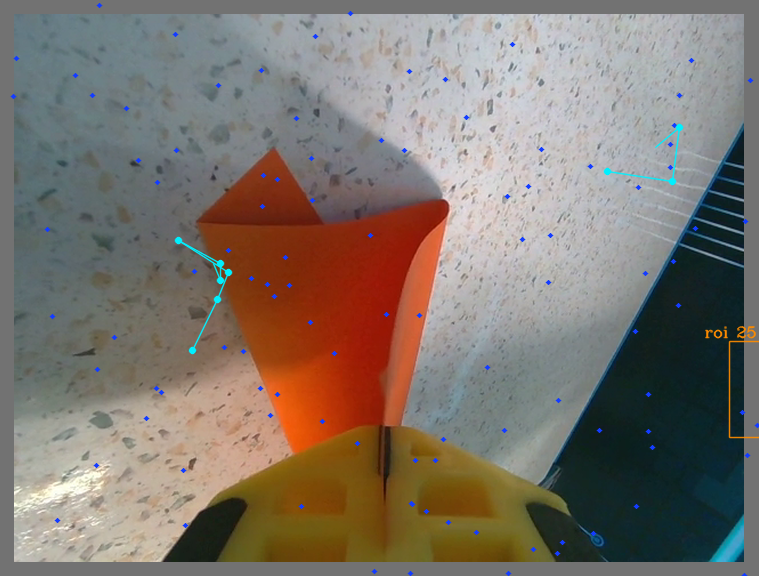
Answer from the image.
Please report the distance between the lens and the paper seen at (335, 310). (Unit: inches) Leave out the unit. 4.4
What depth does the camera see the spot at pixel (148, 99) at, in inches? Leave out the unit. 2.6
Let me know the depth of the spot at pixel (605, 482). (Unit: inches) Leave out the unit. 25.0
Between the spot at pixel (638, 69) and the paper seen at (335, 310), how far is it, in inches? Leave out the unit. 7.3
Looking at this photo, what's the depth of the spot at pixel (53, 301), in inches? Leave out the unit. 2.7
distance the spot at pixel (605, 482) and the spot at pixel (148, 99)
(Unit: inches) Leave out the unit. 29.3
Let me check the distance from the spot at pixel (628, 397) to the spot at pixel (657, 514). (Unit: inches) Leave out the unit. 6.2
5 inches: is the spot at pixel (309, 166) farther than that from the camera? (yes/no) no
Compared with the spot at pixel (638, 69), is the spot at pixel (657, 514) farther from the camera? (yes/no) yes
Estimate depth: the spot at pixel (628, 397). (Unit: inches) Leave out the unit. 24.4
